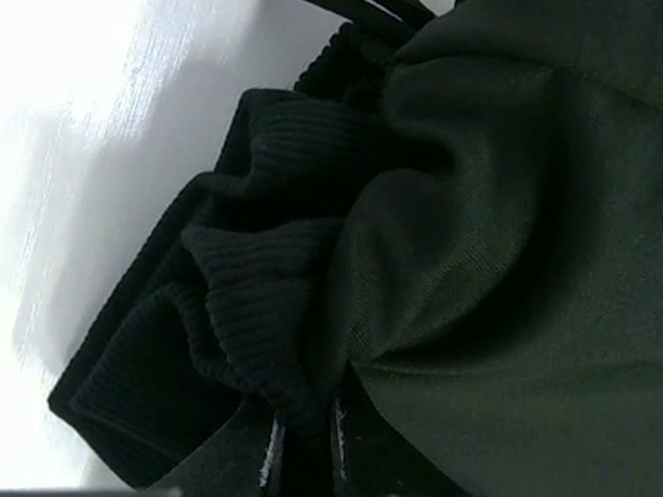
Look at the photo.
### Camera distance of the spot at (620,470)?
212 mm.

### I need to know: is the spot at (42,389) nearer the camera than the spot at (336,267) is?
No.

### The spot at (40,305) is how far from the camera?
159 mm or so.

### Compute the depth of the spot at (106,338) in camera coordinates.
157 mm, roughly.

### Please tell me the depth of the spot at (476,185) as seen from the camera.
It's about 146 mm away.

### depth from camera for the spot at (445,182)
145 mm, roughly.

